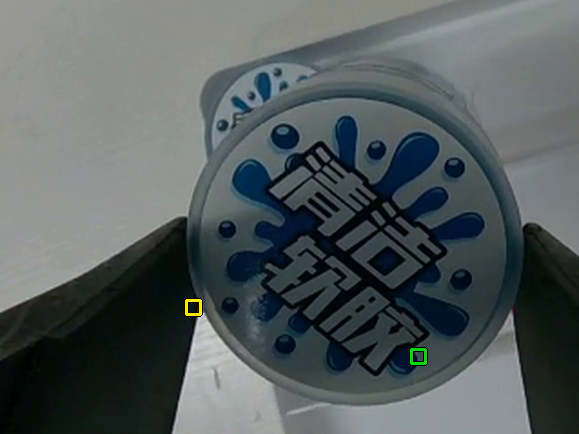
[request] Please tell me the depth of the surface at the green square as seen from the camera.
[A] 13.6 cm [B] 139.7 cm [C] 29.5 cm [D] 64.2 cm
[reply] A
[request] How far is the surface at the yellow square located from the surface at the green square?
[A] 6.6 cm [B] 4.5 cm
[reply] B
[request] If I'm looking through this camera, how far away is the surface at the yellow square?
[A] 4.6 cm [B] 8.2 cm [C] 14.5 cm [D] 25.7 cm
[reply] C
